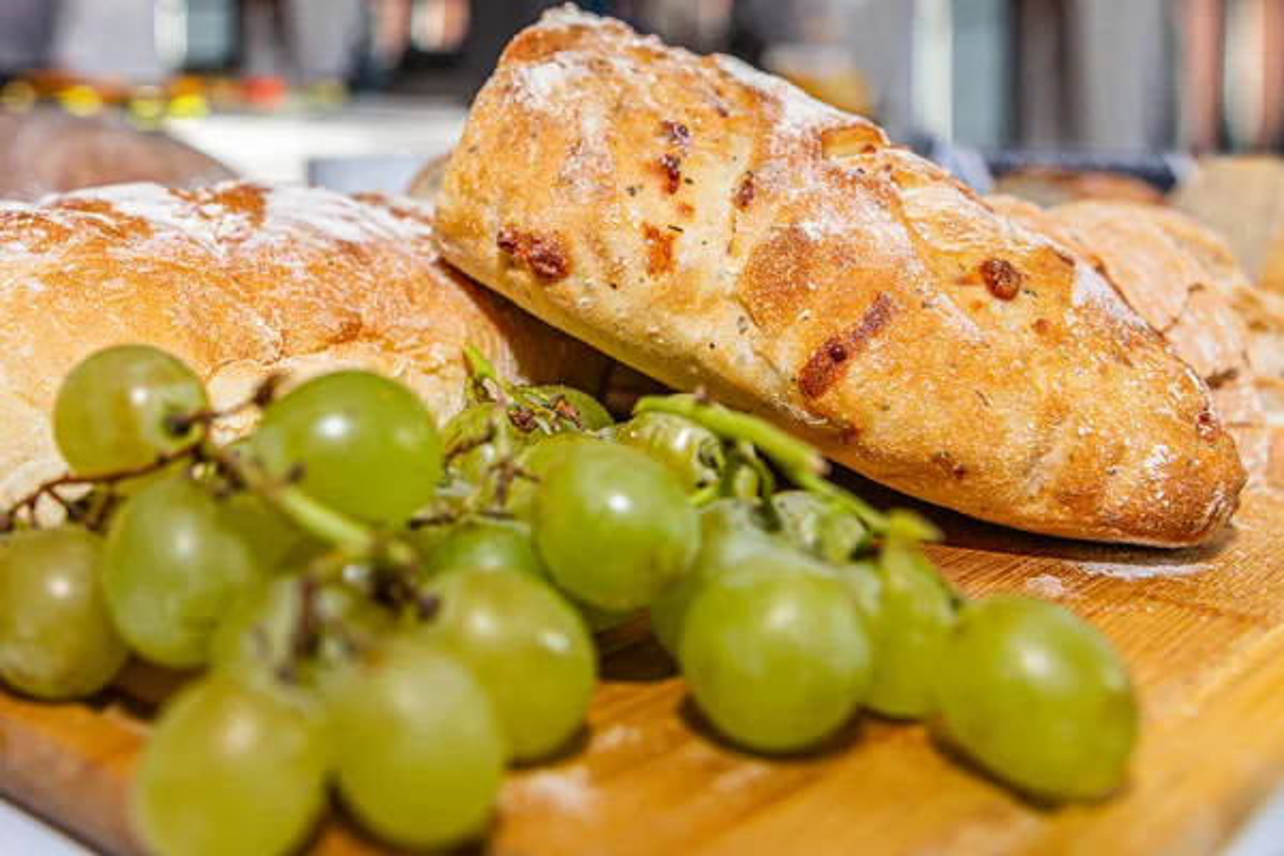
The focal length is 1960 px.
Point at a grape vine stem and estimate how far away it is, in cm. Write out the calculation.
Pixel: (771, 448)
Endpoints: (645, 396), (887, 516)
Apparent size = sqrt((887 - 645)**2 + (516 - 396)**2) = 270 px
True size ~ 3.2 cm
Depth = focal length * true size / apparent size = 1960 * 3.2 / 270 = 23.2 cm
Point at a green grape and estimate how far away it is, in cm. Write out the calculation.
Pixel: (1036, 698)
Endpoints: (959, 615), (1118, 784)
Apparent size = sqrt((1118 - 959)**2 + (784 - 615)**2) = 232 px
True size ~ 2.6 cm
Depth = focal length * true size / apparent size = 1960 * 2.6 / 232 = 22.0 cm
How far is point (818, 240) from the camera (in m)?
0.301
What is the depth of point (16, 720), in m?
0.231
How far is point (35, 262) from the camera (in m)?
0.293
